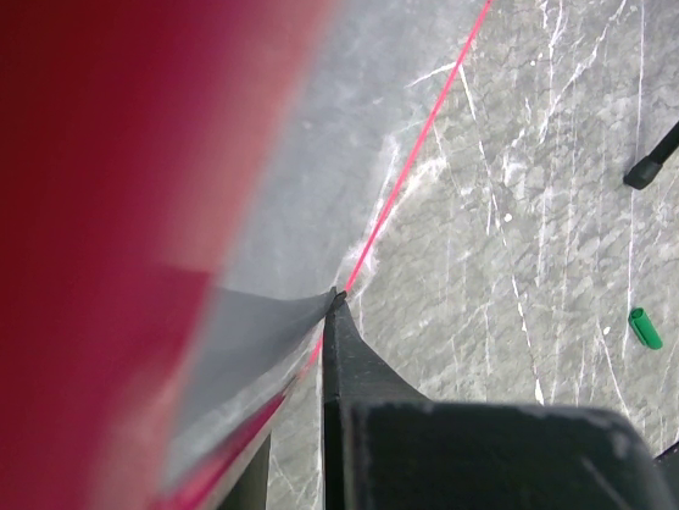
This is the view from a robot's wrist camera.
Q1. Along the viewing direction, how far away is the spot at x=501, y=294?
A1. Roughly 0.359 meters.

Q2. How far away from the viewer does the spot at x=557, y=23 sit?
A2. 0.378 meters from the camera.

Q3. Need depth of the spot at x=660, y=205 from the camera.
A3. 0.434 meters, roughly.

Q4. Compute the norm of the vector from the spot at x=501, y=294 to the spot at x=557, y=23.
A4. Roughly 0.218 meters.

